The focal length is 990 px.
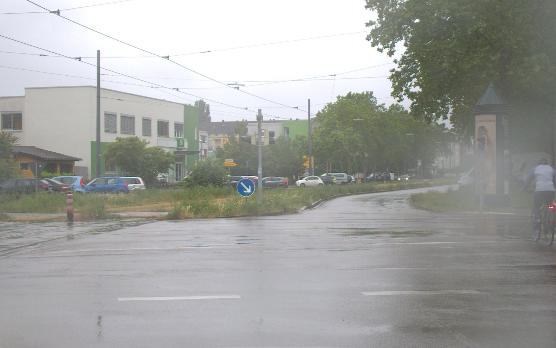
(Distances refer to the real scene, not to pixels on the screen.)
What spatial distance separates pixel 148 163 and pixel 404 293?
62.7 m

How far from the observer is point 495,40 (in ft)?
160

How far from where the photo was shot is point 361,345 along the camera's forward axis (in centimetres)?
868

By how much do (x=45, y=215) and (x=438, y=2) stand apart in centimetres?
2281

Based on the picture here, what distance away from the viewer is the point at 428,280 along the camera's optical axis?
1342 cm

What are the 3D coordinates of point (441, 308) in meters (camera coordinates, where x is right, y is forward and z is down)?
(1.84, 11.03, 1.52)

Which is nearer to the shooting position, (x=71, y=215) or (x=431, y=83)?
(x=71, y=215)

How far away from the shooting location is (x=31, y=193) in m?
36.9

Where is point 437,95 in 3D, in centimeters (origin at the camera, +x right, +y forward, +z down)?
(890, 5476, -409)

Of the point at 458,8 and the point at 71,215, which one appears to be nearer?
the point at 71,215

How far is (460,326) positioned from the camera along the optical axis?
32.2ft

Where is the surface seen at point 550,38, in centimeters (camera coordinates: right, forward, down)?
(1267, 4590, -607)

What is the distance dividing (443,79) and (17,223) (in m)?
30.4

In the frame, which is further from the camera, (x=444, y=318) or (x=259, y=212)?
(x=259, y=212)

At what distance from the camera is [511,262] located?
1588 cm

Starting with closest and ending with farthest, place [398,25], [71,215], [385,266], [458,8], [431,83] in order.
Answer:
[385,266] → [71,215] → [458,8] → [398,25] → [431,83]

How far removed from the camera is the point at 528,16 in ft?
149

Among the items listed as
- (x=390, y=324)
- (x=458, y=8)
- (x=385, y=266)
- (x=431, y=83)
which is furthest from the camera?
(x=431, y=83)

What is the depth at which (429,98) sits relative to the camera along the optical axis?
55.1 metres

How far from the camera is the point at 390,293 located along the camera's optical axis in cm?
1236

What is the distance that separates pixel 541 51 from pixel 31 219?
25.9m

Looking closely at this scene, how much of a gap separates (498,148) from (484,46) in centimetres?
605

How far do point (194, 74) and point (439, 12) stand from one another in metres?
18.4
